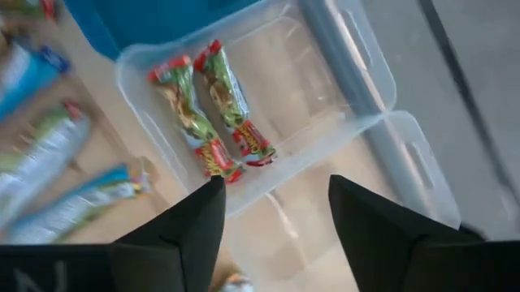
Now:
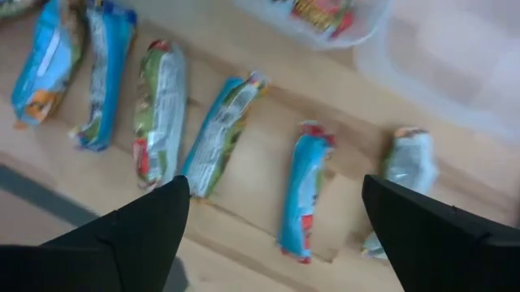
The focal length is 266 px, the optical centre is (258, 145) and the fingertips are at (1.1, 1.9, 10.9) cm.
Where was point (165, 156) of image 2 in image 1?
[8, 202]
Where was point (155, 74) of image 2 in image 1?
[49, 130]
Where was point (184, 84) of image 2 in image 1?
[74, 150]
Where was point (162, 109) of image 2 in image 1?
[35, 159]
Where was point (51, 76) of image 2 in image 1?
out of view
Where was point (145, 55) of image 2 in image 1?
[52, 107]
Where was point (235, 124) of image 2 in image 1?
[100, 207]
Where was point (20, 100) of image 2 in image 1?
out of view
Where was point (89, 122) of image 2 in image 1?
out of view
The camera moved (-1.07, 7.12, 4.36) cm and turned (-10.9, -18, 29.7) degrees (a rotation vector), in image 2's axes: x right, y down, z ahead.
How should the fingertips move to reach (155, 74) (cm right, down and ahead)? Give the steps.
In image 1: (49, 130)
Lens distortion: small
Without the rotation = (49, 130) rotated by (10.9, 18, -29.7) degrees = (163, 157)
Parallax in y = 157 - 74 = 83 px
Pixels from centre = 157 - 145 = 12 px
Depth = (focal length * move down - pixels from centre * move ahead) / parallax = (266 * 7.12 - 12 * 4.36) / 83 = (1893.92 - 52.32) / 83 = 1841.6 / 83 = 22.2 cm
Right of the camera = (x - centre x) * depth / focal length = (155 - 258) * 22.2 / 266 = -8.6 cm
Down from the camera = (y - centre y) * depth / focal length = (74 - 145) * 22.2 / 266 = -5.9 cm
From the fingertips = (right, down, depth) - fingertips = (-8.6, -5.9, 22.2) - (1.1, 1.9, 10.9) = (-9.7, -7.8, 11.3) cm
Between the fingers? no
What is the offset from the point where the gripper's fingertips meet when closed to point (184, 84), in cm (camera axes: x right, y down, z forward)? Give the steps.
In image 1: (74, 150)
Lens distortion: small
Without the rotation = (74, 150) rotated by (10.9, 18, -29.7) degrees = (187, 162)
Parallax in y = 162 - 84 = 78 px
Pixels from centre = 162 - 145 = 17 px
Depth = (focal length * move down - pixels from centre * move ahead) / parallax = (266 * 7.12 - 17 * 4.36) / 78 = (1893.92 - 74.12) / 78 = 1819.8 / 78 = 23.3 cm
Right of the camera = (x - centre x) * depth / focal length = (184 - 258) * 23.3 / 266 = -6.5 cm
Down from the camera = (y - centre y) * depth / focal length = (84 - 145) * 23.3 / 266 = -5.3 cm
From the fingertips = (right, down, depth) - fingertips = (-6.5, -5.3, 23.3) - (1.1, 1.9, 10.9) = (-7.6, -7.2, 12.4) cm
Between the fingers? no
